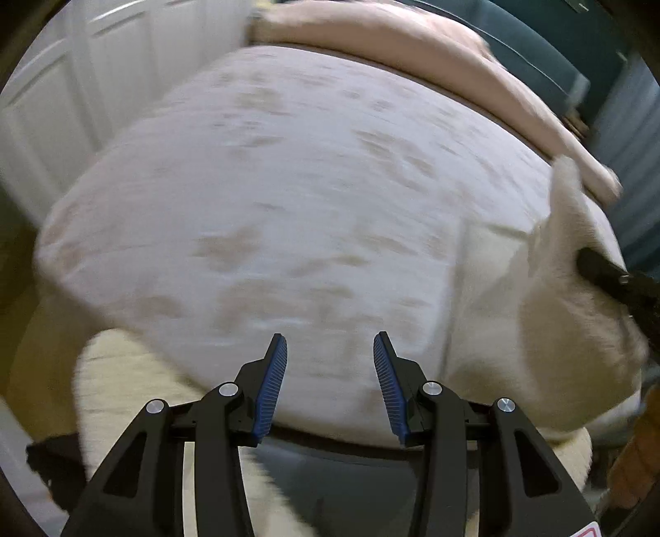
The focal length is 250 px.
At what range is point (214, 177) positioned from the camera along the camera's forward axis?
0.269m

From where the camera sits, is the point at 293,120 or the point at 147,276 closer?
the point at 147,276

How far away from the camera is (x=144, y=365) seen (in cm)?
17.5

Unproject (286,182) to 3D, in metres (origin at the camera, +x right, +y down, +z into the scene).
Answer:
(-0.053, -0.113, 0.286)

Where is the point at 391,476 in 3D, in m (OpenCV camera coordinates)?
(0.057, 0.189, 0.184)

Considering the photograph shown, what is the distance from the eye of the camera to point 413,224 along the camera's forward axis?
11.74 inches

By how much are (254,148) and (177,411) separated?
327 mm

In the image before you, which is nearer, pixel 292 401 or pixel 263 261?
pixel 292 401

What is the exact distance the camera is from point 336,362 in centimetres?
21.3

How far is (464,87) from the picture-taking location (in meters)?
0.579

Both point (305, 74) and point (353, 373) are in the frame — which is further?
point (305, 74)

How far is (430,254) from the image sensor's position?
0.928 ft

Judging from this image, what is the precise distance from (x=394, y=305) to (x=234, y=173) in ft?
0.781

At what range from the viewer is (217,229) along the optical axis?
0.241 metres

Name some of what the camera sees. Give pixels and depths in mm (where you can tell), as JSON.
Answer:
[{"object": "sweater", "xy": [569, 314]}, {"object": "bed", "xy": [288, 185], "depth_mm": 284}]

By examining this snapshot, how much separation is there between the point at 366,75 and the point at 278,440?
0.750 meters

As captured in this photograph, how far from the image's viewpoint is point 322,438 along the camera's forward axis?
19.3 cm

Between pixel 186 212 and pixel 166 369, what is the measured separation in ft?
0.539
